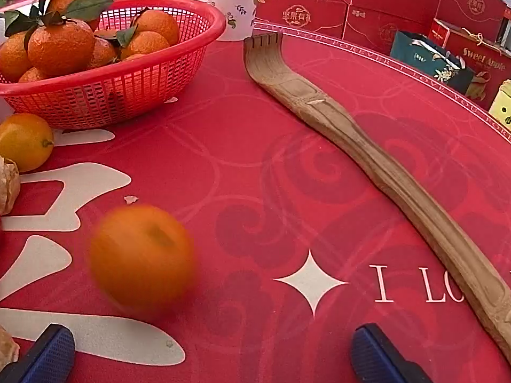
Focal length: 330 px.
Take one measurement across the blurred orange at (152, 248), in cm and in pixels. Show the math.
True size ≈ 3.4 cm
Edge pixels: (104, 292), (180, 224)
Size in pixels = √((180 − 104)² + (292 − 224)²) = 102 px
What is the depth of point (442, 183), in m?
0.16
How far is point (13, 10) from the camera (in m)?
0.15
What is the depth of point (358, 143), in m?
0.17
